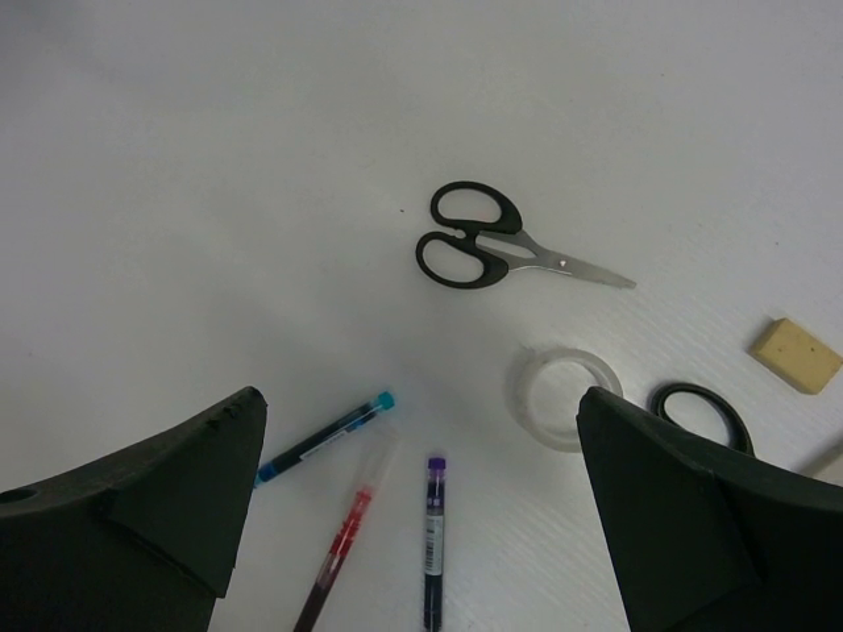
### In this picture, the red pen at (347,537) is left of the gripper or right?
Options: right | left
left

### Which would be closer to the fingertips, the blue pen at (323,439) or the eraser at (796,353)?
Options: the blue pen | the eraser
the blue pen

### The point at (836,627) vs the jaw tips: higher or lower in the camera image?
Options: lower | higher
lower

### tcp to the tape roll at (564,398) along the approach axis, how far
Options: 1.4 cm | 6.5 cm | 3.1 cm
6.5 cm

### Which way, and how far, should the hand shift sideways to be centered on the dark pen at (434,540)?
Right 0.5 cm.

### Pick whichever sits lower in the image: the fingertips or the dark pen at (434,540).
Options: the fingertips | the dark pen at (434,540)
the dark pen at (434,540)

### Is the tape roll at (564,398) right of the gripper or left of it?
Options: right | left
right

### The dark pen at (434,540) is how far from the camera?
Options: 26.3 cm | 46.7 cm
26.3 cm

